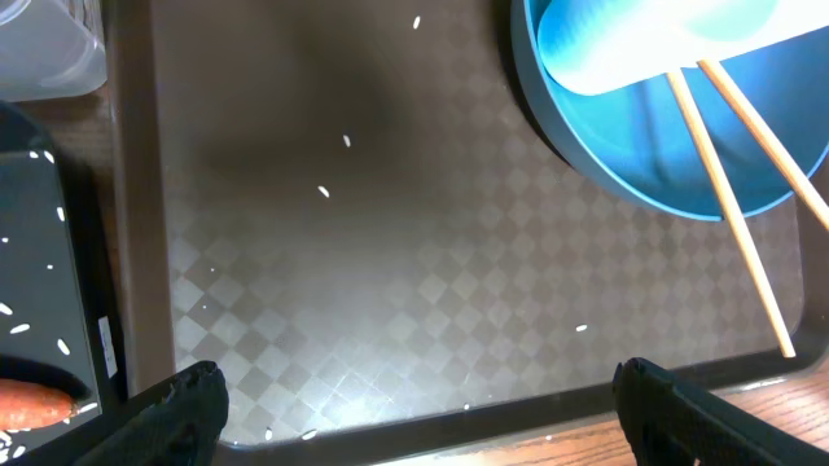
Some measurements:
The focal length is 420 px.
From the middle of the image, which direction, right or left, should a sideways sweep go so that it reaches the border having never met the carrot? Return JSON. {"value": "right"}
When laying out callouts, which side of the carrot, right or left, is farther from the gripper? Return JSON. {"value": "left"}
